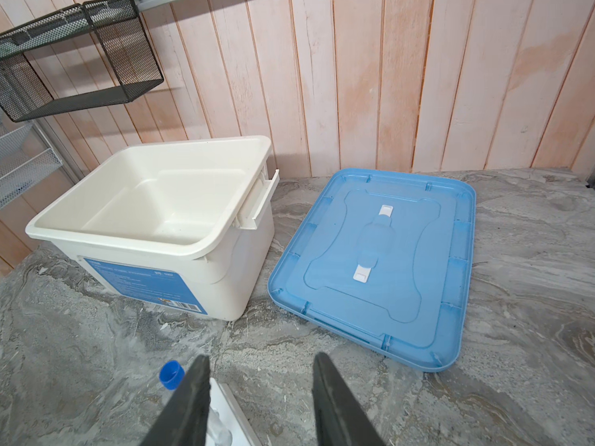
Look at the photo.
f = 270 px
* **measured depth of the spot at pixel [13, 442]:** 12.0 in
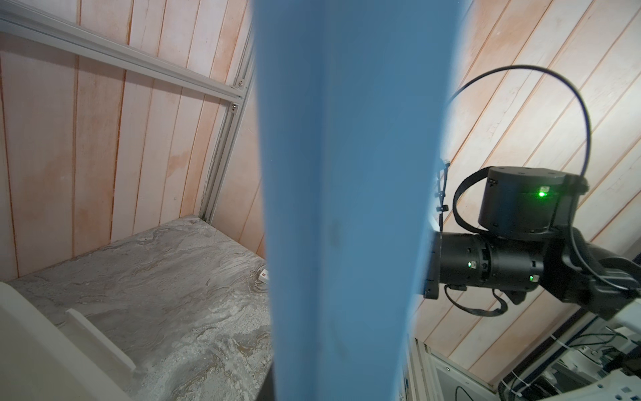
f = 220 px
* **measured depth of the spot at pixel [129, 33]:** 14.5 in
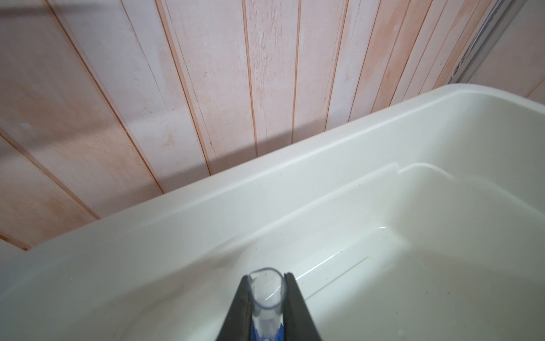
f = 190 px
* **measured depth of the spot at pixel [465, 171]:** 6.8 in
